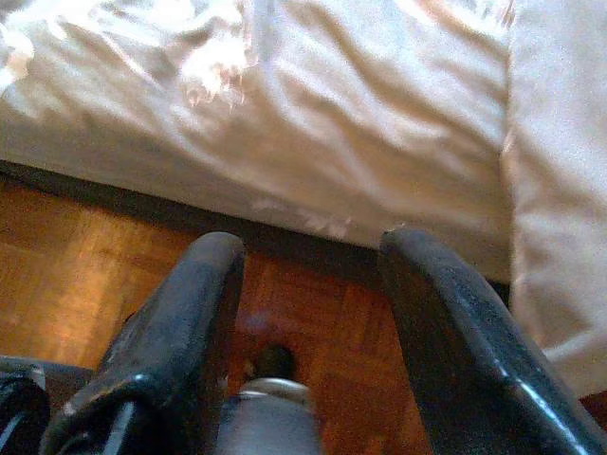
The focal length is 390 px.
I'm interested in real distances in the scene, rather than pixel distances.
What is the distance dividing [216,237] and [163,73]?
0.780 feet

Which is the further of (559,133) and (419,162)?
(419,162)

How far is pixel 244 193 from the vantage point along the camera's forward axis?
338 millimetres

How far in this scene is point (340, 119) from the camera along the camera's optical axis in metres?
0.280

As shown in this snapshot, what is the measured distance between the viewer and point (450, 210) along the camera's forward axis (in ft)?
0.892

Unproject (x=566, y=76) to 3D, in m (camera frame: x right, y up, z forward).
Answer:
(0.150, 0.085, 0.215)

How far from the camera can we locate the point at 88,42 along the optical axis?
282 mm

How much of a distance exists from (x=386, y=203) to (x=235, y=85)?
14.1cm

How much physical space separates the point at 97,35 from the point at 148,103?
2.38 inches

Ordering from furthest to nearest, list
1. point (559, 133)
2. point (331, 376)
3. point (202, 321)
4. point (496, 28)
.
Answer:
point (331, 376) > point (496, 28) > point (559, 133) > point (202, 321)

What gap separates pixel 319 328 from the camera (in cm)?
69.5

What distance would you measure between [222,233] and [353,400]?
0.672 metres

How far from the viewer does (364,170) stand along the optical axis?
11.27 inches

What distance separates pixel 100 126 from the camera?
0.315m

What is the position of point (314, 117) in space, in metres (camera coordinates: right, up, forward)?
(0.008, 0.080, 0.282)

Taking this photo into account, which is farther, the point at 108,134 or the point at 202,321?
the point at 108,134

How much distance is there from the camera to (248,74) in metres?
0.277

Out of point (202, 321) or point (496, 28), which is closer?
point (202, 321)

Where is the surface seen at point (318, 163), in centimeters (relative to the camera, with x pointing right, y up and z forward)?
(1.2, 4.8, 29.8)

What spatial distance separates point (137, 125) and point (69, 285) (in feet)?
1.827

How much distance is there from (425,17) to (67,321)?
2.510ft

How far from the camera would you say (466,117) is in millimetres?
250

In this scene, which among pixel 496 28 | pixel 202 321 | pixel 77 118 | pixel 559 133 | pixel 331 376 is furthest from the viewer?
pixel 331 376
